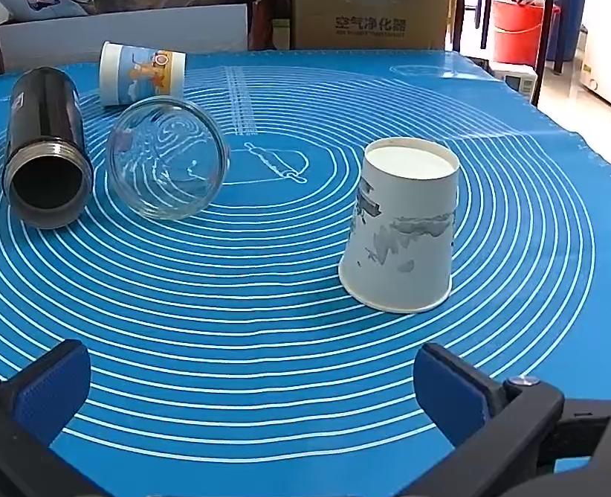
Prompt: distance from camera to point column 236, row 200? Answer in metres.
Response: 0.397

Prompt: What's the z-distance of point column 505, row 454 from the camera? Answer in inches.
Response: 2.9

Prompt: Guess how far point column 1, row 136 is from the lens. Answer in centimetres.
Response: 48.8

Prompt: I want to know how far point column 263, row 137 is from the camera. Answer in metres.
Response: 0.490

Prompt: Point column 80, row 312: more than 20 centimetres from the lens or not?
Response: Yes

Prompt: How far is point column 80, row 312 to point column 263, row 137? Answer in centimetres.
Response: 25.6

